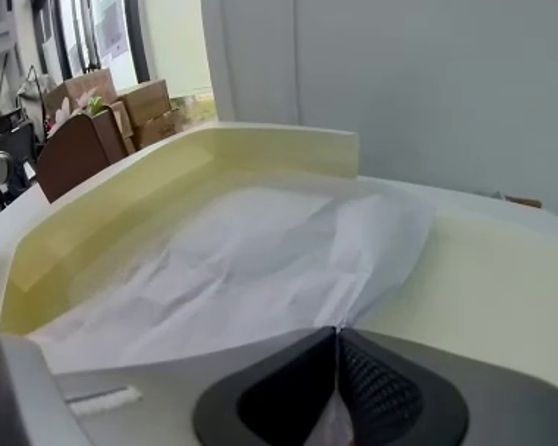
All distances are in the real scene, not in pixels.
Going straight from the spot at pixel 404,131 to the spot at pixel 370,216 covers 65 centimeters.
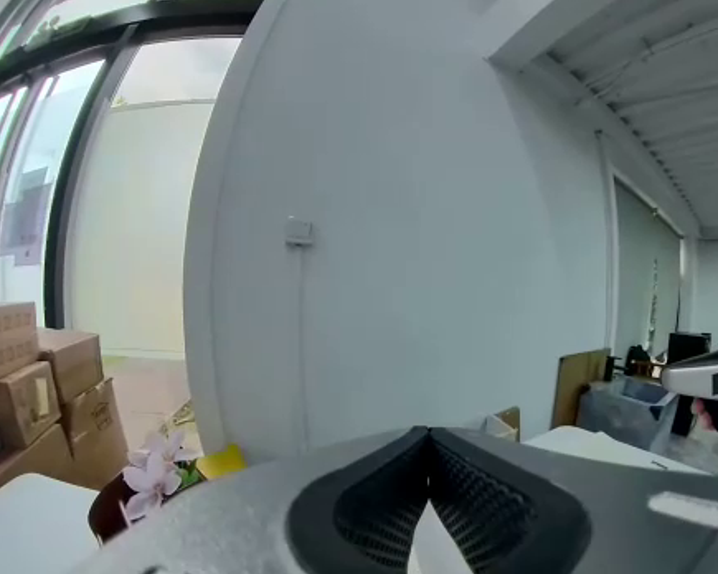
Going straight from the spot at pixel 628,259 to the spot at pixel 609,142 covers 109 centimeters.
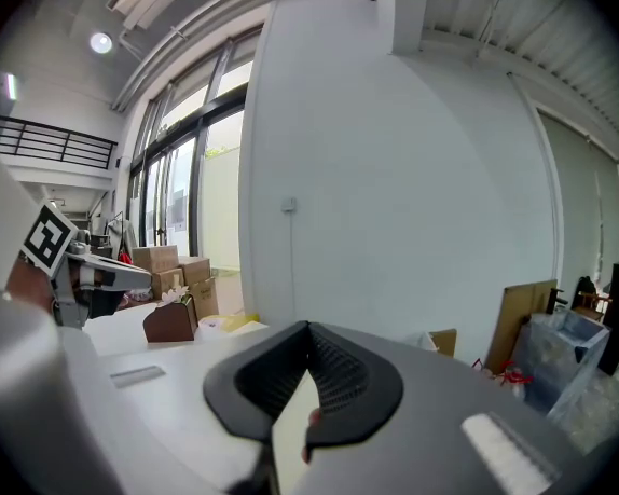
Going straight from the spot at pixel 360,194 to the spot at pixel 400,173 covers 25 centimeters.
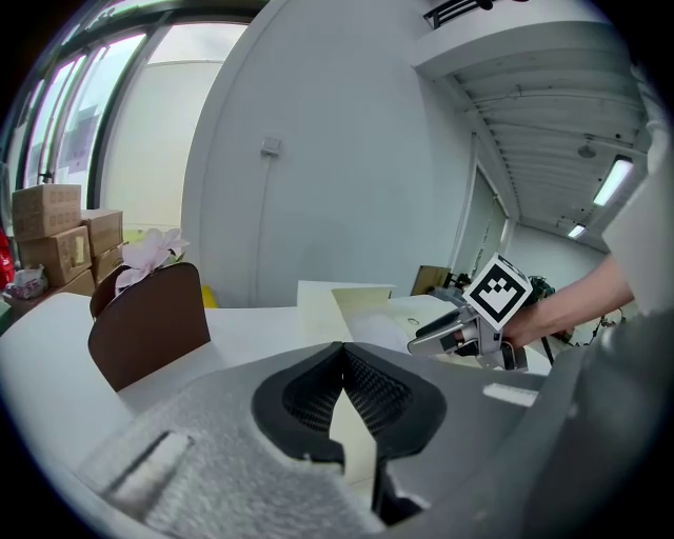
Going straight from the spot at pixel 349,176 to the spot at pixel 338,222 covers 27 centimeters.
